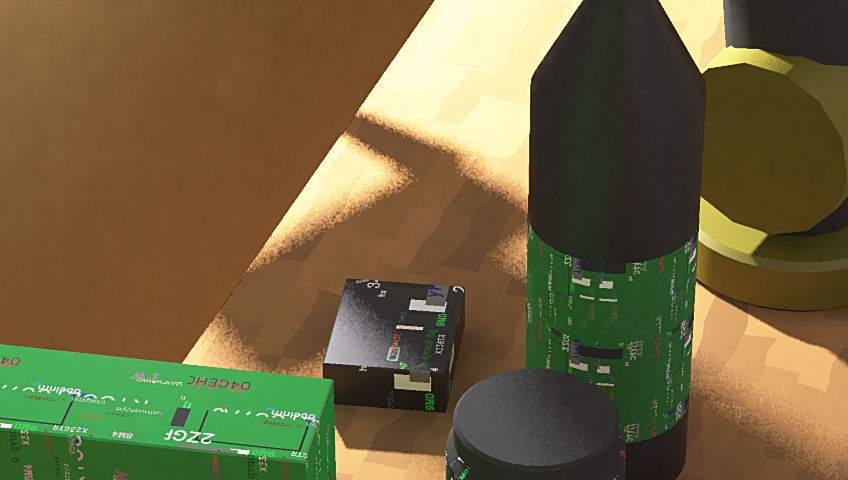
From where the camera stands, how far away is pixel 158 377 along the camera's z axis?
3.783 feet

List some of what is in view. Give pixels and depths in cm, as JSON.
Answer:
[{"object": "box", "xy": [395, 345], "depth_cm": 161.0}]

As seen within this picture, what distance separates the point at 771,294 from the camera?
1.674 m

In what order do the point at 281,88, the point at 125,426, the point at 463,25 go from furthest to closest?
1. the point at 281,88
2. the point at 463,25
3. the point at 125,426

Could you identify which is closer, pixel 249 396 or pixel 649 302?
pixel 249 396

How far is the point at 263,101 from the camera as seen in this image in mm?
2484

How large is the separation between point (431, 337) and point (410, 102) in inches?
11.72

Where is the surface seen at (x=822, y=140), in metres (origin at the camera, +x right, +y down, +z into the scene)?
(0.222, -0.055, 1.613)

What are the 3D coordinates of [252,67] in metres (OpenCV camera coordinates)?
(-0.145, -0.145, 2.443)

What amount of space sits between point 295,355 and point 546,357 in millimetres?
200

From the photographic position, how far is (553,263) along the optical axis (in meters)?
1.468

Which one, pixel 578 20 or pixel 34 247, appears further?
pixel 34 247

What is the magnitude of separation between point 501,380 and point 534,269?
0.080 m

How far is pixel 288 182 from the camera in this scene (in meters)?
2.585

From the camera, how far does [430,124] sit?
1854 millimetres

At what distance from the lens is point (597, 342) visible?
1480 mm

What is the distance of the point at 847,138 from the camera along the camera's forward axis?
1611 mm

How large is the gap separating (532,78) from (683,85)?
0.257ft
